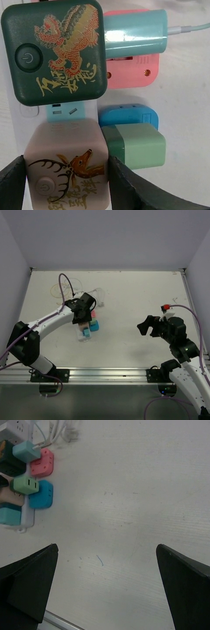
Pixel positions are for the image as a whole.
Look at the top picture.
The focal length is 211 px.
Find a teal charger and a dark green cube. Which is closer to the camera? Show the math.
Teal charger: pixel (134, 33), depth: about 14.8 cm
Dark green cube: pixel (53, 47), depth: about 11.8 cm
Depths: 11.8 < 14.8
Closer: dark green cube
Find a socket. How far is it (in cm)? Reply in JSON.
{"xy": [28, 119], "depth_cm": 21.9}
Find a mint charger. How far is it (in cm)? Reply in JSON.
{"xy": [134, 145], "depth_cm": 15.6}
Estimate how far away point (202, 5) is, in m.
0.191
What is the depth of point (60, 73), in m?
0.123
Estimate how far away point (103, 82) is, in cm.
12.7
